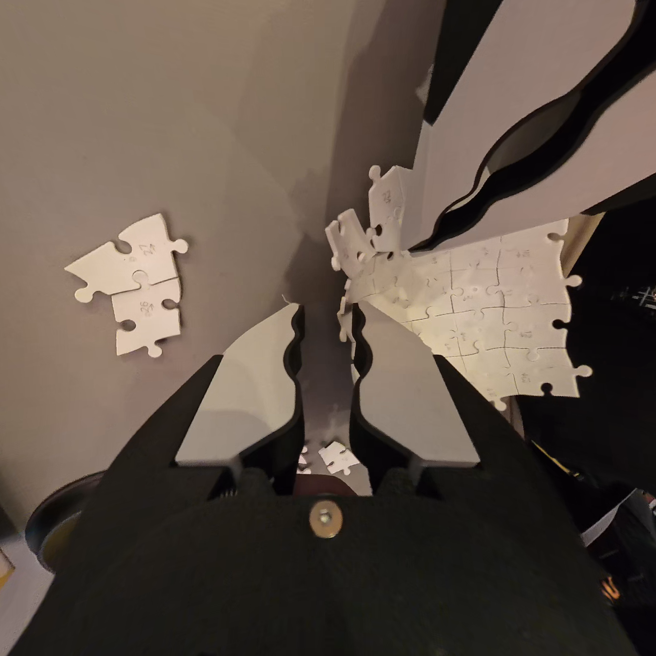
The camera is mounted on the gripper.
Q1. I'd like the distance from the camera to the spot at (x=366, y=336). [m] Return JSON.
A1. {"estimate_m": 0.101}

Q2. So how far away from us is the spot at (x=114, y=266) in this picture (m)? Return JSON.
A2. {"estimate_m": 0.111}

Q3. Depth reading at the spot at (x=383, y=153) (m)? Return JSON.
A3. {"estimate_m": 0.132}

